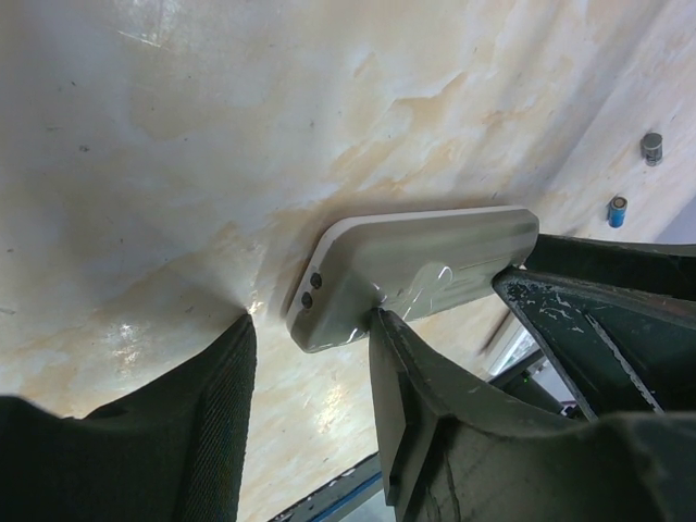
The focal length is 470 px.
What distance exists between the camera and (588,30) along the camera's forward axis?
0.17 m

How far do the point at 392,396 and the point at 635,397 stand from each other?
0.14m

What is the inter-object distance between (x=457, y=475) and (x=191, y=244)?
7.8 centimetres

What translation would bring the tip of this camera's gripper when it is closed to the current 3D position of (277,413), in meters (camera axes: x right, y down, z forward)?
(-0.022, 0.050, 0.064)

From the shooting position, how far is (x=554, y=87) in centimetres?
18.1

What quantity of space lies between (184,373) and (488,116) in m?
0.13

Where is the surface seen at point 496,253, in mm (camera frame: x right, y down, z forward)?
(60, -3, 196)

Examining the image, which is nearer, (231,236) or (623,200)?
(231,236)

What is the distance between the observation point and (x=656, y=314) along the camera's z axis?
17.8 cm

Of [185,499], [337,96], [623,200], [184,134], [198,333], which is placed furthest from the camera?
[623,200]

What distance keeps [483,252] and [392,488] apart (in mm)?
108

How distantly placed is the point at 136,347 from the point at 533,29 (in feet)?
0.49

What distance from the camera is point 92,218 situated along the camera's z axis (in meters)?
0.09

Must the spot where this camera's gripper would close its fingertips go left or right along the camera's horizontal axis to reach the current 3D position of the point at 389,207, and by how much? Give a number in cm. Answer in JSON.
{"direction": "right", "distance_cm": 2.4}

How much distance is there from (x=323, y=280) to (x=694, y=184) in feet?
1.97

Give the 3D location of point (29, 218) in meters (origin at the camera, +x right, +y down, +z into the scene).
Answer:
(-0.058, -0.008, 0.081)

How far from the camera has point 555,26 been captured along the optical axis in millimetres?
154

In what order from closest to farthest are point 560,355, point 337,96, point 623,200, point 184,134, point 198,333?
point 184,134
point 337,96
point 198,333
point 560,355
point 623,200

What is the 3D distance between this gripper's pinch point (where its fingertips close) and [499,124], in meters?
0.10

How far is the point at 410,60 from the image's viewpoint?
12.0cm

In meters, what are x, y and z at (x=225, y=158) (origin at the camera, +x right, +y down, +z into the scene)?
(-0.027, -0.023, 0.102)

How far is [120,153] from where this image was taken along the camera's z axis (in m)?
0.09

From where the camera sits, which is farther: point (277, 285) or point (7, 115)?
point (277, 285)

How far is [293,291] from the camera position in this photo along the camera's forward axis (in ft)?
0.51

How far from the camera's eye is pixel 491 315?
348 mm

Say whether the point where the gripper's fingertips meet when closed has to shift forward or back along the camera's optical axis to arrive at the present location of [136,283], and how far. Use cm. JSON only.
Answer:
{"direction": "back", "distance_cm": 4.1}

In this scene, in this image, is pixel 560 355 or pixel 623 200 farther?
pixel 623 200
